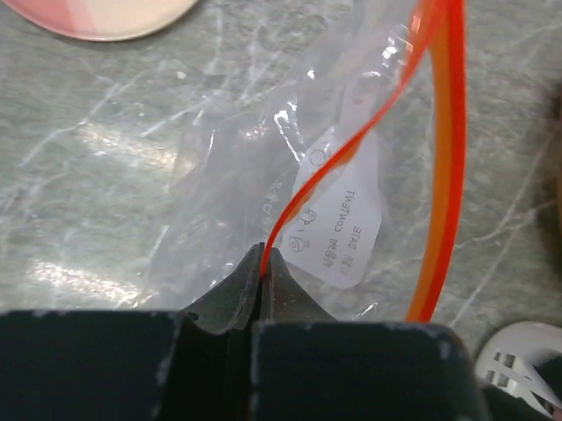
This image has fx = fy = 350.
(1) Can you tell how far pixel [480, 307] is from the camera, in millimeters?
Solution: roughly 387 millimeters
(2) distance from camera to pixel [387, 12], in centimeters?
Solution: roughly 35.8 centimeters
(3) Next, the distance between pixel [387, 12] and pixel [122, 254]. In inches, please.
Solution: roughly 14.0 inches
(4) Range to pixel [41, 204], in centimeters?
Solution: roughly 30.0 centimeters
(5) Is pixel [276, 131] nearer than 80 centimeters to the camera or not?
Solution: yes
